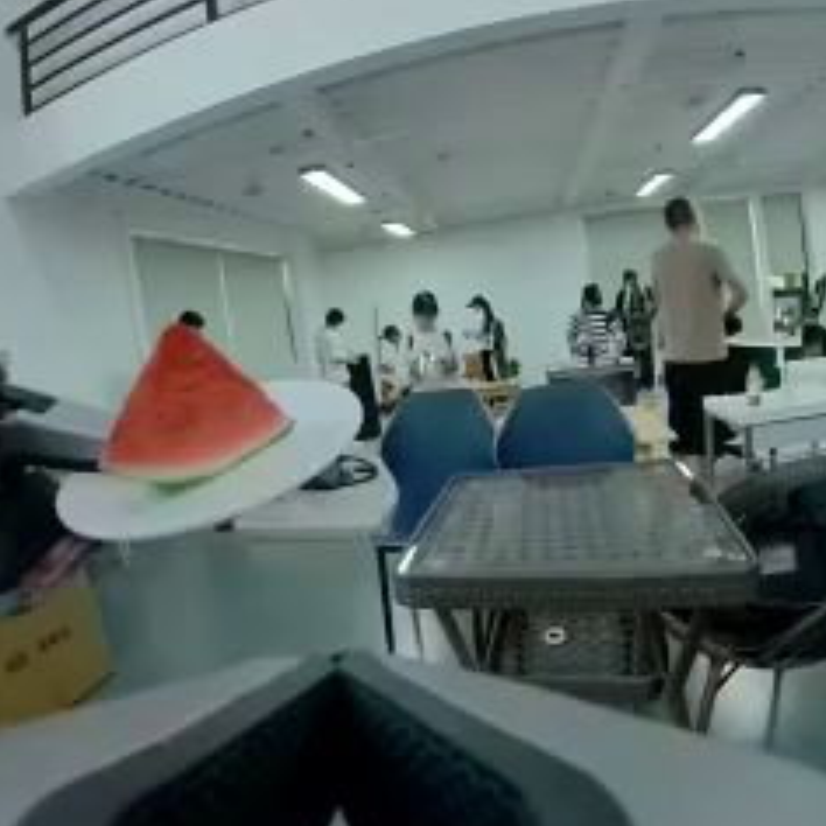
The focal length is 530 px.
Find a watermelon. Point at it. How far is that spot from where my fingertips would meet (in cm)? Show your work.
Where the fingertips would meet: at (319, 647), depth ≈ 10.7 cm
Watermelon: at (194, 418), depth ≈ 23.1 cm
Ahead = object depth - fingertip depth = 23.1 - 10.7 = 12.4 cm
Right of the fingertips ≈ -6.4 cm
Down from the fingertips ≈ -4.4 cm
Total distance = √(ahead² + right² + down²) = √(12.4² + (-6.4)² + (-4.4)²) = 14.6 cm
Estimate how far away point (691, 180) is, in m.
5.461
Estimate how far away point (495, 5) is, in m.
1.927
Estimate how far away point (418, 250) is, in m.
6.457
